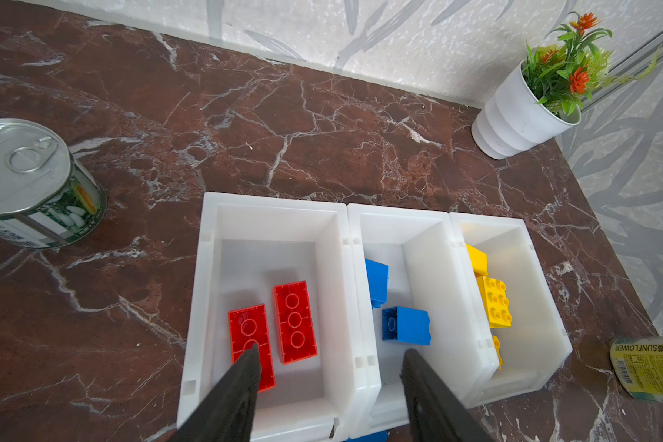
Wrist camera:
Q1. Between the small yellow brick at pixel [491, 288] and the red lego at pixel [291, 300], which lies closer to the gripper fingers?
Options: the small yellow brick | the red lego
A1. the red lego

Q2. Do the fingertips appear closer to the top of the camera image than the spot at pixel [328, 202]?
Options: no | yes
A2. no

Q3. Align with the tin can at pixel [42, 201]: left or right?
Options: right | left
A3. left

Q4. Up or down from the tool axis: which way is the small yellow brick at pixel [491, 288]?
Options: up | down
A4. down

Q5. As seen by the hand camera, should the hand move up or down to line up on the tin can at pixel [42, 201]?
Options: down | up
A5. up

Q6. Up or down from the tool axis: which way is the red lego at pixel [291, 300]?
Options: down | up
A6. down

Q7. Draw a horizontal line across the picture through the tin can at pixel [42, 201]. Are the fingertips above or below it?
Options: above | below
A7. below

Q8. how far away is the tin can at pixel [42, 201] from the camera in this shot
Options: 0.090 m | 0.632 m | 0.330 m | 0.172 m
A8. 0.172 m

